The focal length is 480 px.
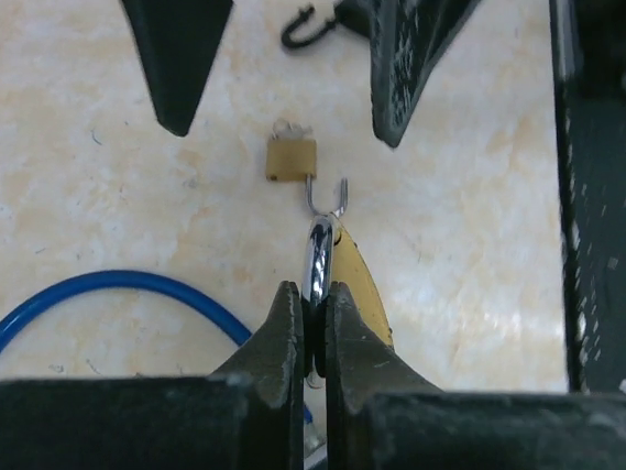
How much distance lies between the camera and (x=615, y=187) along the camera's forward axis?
13.04 inches

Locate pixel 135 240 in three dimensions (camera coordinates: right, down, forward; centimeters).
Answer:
(-12.8, 0.4, 34.5)

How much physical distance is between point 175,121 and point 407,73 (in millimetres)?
98

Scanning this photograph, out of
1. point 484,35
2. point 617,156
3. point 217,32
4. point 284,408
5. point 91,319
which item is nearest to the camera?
point 284,408

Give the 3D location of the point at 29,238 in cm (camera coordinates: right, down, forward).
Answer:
(-21.1, 0.3, 35.2)

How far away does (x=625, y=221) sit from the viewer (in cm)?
31.8

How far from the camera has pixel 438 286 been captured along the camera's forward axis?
31.3cm

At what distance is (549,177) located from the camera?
345mm

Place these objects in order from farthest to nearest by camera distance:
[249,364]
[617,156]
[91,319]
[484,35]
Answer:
[484,35]
[617,156]
[91,319]
[249,364]

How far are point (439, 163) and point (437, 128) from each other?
3.4 cm

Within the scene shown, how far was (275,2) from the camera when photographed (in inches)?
18.04

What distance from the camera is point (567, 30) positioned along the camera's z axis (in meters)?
0.41

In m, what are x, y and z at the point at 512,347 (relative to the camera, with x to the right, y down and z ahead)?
(0.123, 0.069, 0.292)

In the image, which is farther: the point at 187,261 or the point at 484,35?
the point at 484,35

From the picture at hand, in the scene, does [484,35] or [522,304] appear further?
[484,35]

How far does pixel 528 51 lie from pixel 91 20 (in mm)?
411

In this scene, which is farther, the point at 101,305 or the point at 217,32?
the point at 101,305

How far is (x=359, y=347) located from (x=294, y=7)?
1.414 feet

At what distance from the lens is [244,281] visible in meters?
0.33

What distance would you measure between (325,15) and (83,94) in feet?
0.76

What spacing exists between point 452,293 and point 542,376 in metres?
0.07

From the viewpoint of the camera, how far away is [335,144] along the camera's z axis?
0.37m

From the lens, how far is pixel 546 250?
32.0 centimetres
